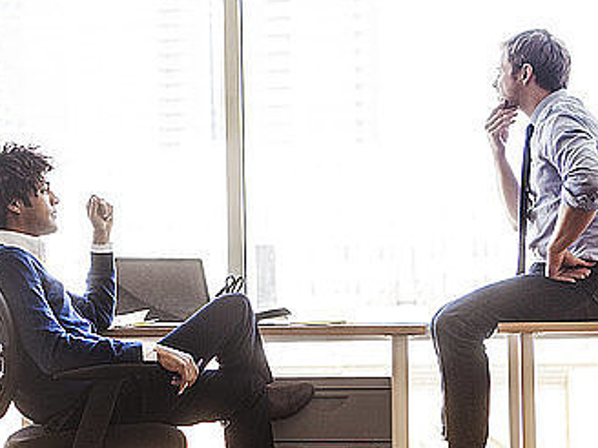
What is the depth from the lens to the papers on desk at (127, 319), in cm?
425.8
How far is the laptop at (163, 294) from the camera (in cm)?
436.7
